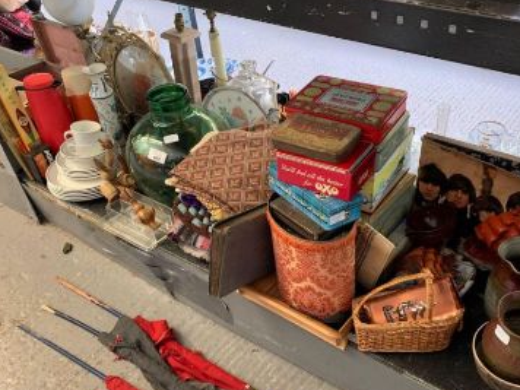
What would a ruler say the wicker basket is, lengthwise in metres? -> ~0.24m
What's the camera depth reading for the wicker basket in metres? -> ~1.69m
